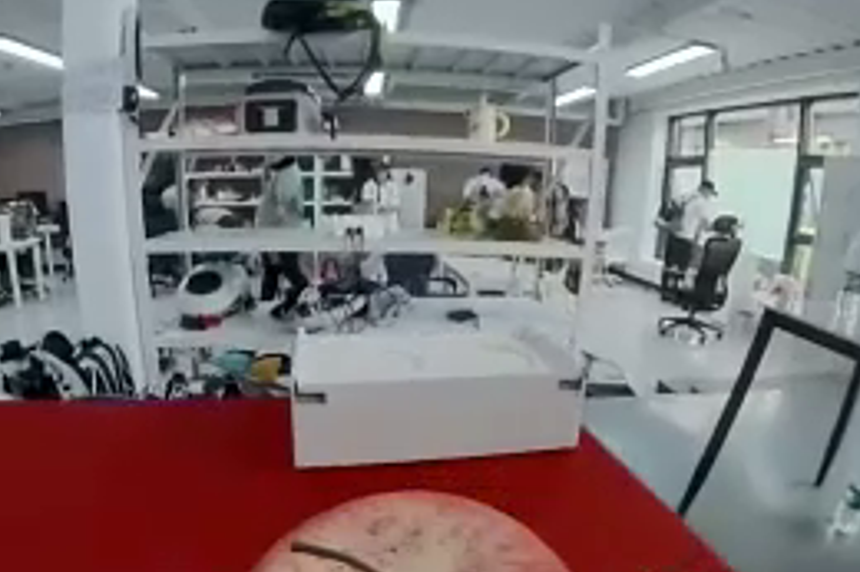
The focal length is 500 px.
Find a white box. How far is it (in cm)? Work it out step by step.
Location: (434, 391)
Edges: (293, 398), (580, 379)
Size in pixels = √((580 - 293)² + (398 - 379)²) = 288 px
True size ≈ 23.9 cm
Depth = focal length × true size / size in pixels = 500 × 23.9 / 288 = 41.5 cm
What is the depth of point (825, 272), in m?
3.620
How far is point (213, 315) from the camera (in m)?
2.191
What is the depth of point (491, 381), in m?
0.402
